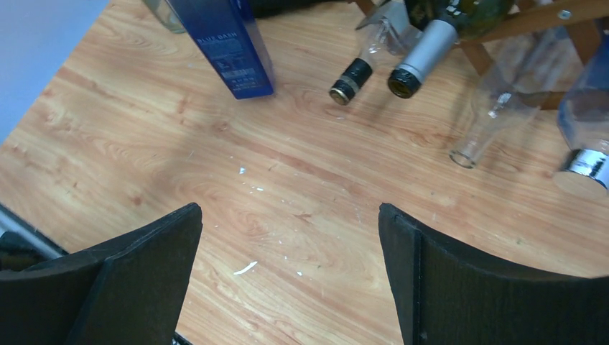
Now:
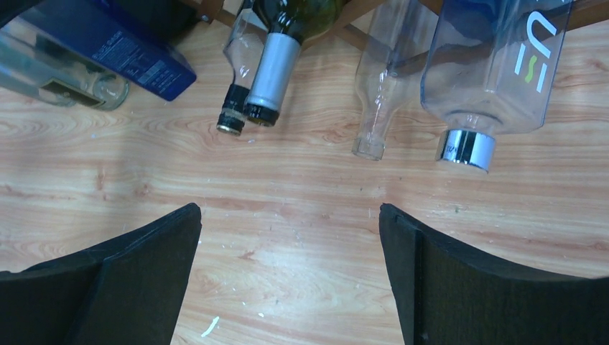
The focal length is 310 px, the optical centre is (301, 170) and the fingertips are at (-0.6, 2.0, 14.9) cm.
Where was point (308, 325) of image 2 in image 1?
[342, 298]
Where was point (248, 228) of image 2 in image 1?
[313, 192]
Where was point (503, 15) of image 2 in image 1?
out of view
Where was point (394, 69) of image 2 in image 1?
[515, 95]
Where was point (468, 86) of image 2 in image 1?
out of view
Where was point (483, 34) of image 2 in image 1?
out of view
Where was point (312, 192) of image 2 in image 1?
[385, 181]
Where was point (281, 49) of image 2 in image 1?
[441, 35]
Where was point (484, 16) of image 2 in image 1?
out of view
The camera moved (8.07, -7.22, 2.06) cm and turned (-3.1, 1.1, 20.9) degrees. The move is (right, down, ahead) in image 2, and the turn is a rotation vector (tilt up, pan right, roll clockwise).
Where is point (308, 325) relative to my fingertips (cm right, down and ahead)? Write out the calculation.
Match in image 1: (342, 298)
Lens distortion: small
With the camera's turn undone = (342, 298) rotated by (3.1, -1.1, -20.9) degrees = (374, 257)
Disparity in y = 257 - 325 = -68 px
Pixels from centre = 257 - 170 = 87 px
Depth = (focal length * move down - pixels from centre * move ahead) / disparity = (310 * (-7.22) - 87 * 2.06) / (-68) = (-2238.2 - 179.22) / (-68) = -2417.42 / (-68) = 35.6 cm
Right of the camera ≈ 0.8 cm
Down from the camera ≈ 18.0 cm
Offset = (right, down, depth) - fingertips = (0.8, 18.0, 35.6) - (-0.6, 2.0, 14.9) = (1.4, 16.0, 20.7) cm
Between the fingers? no
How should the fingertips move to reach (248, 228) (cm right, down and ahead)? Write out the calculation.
Match in image 1: (313, 192)
Lens distortion: small
With the camera's turn undone = (313, 192) rotated by (3.1, -1.1, -20.9) degrees = (311, 171)
Disparity in x = 311 - 248 = 63 px
Pixels from centre = 311 - 301 = 10 px
Depth = (focal length * move right - pixels from centre * move ahead) / disparity = (310 * 8.07 - 10 * 2.06) / 63 = (2501.7 - 20.6) / 63 = 2481.1 / 63 = 39.4 cm
Right of the camera = (x - centre x) * depth / focal length = (248 - 301) * 39.4 / 310 = -6.7 cm
Down from the camera = (y - centre y) * depth / focal length = (228 - 170) * 39.4 / 310 = 7.4 cm
Offset = (right, down, depth) - fingertips = (-6.7, 7.4, 39.4) - (-0.6, 2.0, 14.9) = (-6.1, 5.4, 24.5) cm
Between the fingers? no
